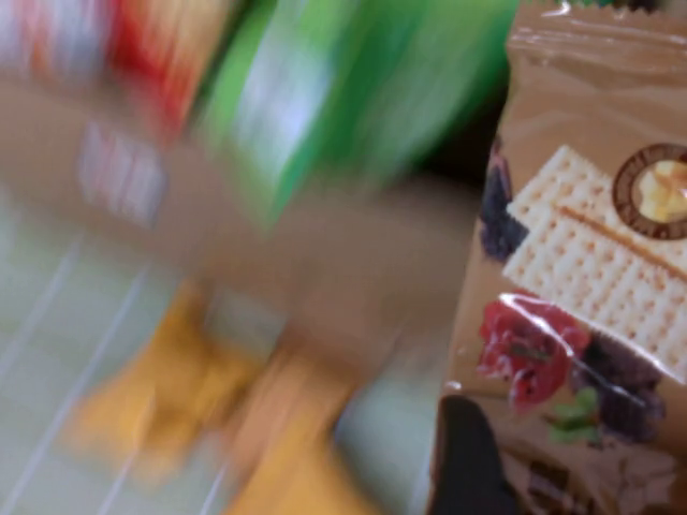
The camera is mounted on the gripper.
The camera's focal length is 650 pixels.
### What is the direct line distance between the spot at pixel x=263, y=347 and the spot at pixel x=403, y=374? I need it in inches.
Around 3.0 inches.

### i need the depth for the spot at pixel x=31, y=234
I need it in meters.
Around 0.409 meters.

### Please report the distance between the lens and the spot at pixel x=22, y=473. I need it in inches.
Around 13.4 inches.

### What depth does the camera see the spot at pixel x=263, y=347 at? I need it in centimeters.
Around 34.6 centimeters.

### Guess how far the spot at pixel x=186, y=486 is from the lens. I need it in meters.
Around 0.330 meters.

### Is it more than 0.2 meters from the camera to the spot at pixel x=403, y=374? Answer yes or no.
Yes.

